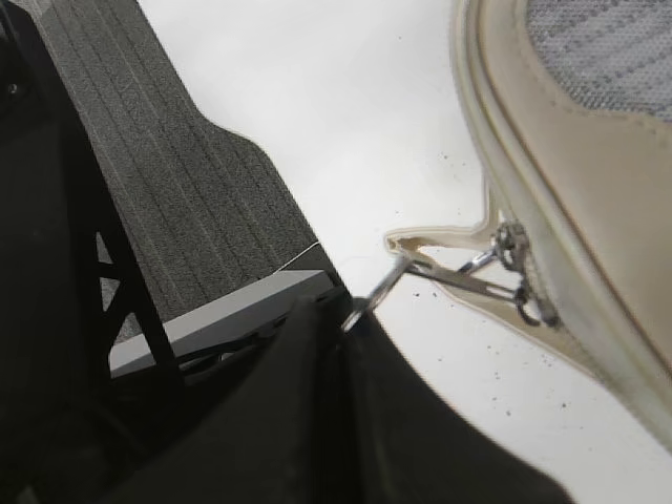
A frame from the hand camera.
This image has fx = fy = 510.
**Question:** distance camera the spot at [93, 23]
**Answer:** 1503 millimeters

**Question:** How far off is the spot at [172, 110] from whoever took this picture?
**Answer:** 1355 millimeters

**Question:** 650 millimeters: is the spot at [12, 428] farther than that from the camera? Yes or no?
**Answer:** no

